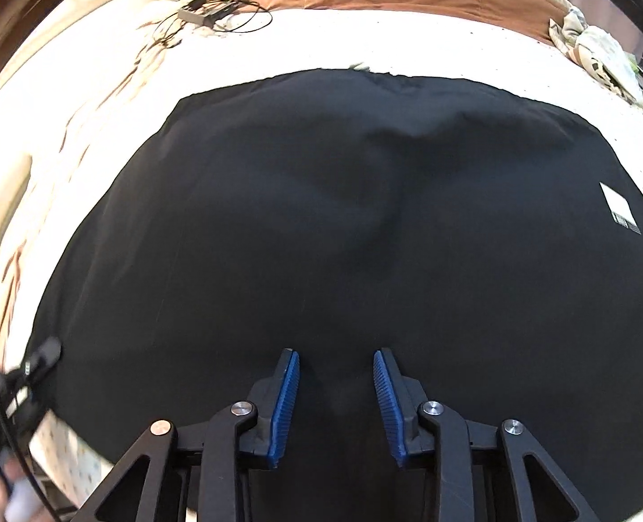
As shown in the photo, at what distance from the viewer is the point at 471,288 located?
117 millimetres

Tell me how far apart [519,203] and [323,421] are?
15.6 cm

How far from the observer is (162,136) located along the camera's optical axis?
0.212 m

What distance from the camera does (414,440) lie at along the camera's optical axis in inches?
2.40

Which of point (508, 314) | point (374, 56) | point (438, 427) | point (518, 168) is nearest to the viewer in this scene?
point (438, 427)

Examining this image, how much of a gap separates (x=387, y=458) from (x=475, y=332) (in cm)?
6.9

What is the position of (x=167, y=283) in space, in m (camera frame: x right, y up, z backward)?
(-0.092, -0.012, -0.145)

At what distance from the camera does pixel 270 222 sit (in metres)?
0.145

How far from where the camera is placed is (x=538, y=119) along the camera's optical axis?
0.147 meters

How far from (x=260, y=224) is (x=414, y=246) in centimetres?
8.1

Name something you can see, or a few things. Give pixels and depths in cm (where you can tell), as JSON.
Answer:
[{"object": "white label", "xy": [619, 207]}, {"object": "large black garment", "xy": [331, 203], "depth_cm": 14.3}]

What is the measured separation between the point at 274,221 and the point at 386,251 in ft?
0.198

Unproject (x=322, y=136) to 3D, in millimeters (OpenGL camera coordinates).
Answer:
(0, 78, -161)

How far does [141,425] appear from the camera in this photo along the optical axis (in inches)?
4.45

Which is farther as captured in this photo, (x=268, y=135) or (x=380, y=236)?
(x=268, y=135)

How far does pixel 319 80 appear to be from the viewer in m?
0.189

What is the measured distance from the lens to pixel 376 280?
12.7 centimetres

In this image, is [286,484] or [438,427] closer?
[438,427]
